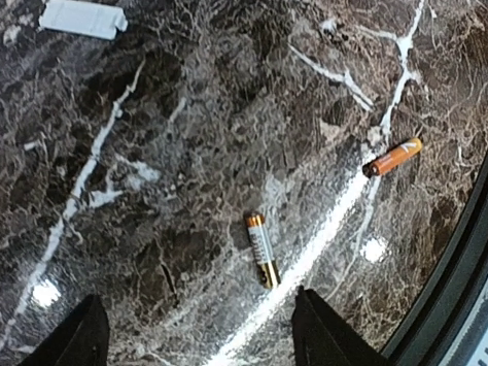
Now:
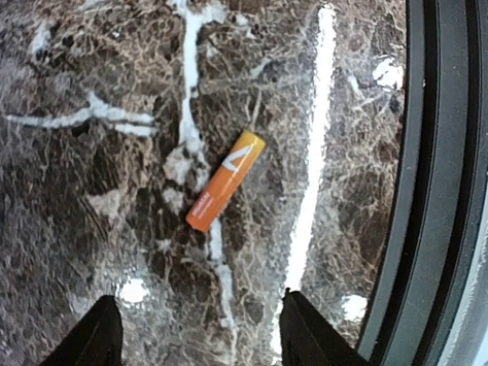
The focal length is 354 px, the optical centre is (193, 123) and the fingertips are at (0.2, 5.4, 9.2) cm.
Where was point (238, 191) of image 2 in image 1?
[396, 167]
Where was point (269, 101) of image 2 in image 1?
[424, 133]
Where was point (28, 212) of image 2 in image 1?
[275, 106]
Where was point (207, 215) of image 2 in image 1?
[382, 167]
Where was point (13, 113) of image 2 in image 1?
[296, 48]
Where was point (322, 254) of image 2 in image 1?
[417, 231]
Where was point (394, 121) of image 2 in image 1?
[470, 183]
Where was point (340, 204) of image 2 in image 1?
[434, 208]
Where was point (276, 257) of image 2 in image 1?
[397, 217]
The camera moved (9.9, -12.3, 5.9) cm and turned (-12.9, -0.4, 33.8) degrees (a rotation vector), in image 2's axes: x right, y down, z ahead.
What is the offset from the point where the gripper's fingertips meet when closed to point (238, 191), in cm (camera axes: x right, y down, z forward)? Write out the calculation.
In image 1: (396, 167)
Lens distortion: significant, but it mostly cancels in the depth
With the camera's turn undone = (396, 167) rotated by (12.9, 0.4, -33.8) degrees = (373, -35)
Disparity in y = -35 - 191 = -226 px
Pixels from centre = -35 - 123 = -158 px
Depth = (focal length * move down - pixels from centre * move ahead) / disparity = (354 * (-12.3) - (-158) * 5.9) / (-226) = (-4354.2 - (-932.2)) / (-226) = -3422 / (-226) = 15.1 cm
Right of the camera = (x - centre x) * depth / focal length = (238 - 193) * 15.1 / 354 = 1.9 cm
Down from the camera = (y - centre y) * depth / focal length = (191 - 123) * 15.1 / 354 = 2.9 cm
From the fingertips = (right, down, depth) - fingertips = (1.9, 2.9, 15.1) - (0.2, 5.4, 9.2) = (1.7, -2.5, 5.9) cm
Between the fingers? no
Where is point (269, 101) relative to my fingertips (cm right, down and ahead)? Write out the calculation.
In image 1: (424, 133)
Lens distortion: too large to triangulate
Depth by eye ≈ 14.3 cm
Right of the camera = (x - centre x) * depth / focal length = (269 - 193) * 14.3 / 354 = 3.1 cm
Down from the camera = (y - centre y) * depth / focal length = (101 - 123) * 14.3 / 354 = -0.9 cm
From the fingertips = (right, down, depth) - fingertips = (3.1, -0.9, 14.3) - (0.2, 5.4, 9.2) = (2.9, -6.3, 5.1) cm
Between the fingers? no
